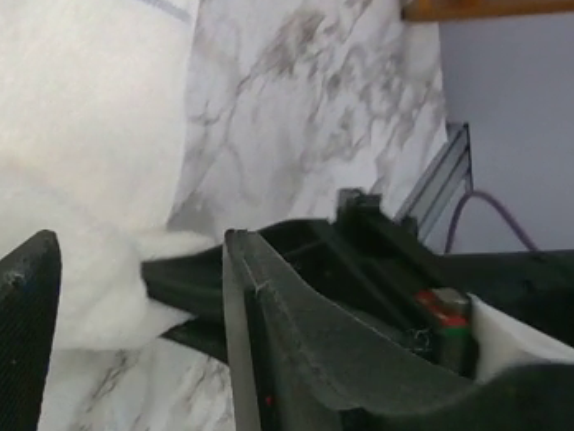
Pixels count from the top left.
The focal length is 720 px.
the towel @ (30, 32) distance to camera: 23.3cm.
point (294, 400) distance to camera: 7.5cm.
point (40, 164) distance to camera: 24.5cm.
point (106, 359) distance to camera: 31.4cm.
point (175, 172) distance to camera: 31.9cm.
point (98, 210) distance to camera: 27.7cm.
